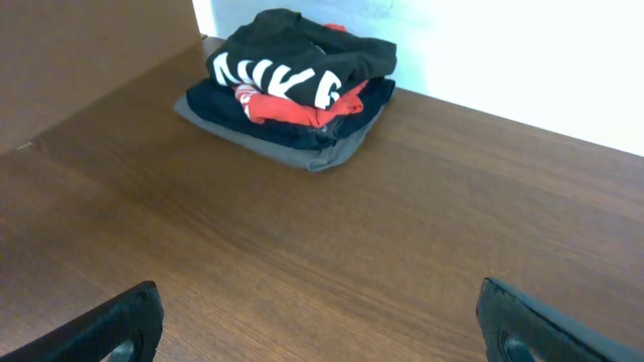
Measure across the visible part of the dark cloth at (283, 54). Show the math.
Real size ≈ 23.4 cm
Edges: (226, 40), (375, 77)
Apparent size = sqrt((375 - 226)^2 + (77 - 40)^2) = 154 px
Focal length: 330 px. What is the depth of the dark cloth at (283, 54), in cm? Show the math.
Depth = focal length * real size / apparent size = 330 * 23.4 / 154 = 50.1 cm
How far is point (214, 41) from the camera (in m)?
0.726
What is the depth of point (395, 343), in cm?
30.7
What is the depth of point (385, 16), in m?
0.537
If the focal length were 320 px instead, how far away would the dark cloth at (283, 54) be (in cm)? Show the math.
Depth = focal length * real size / apparent size = 320 * 23.4 / 154 = 48.6 cm
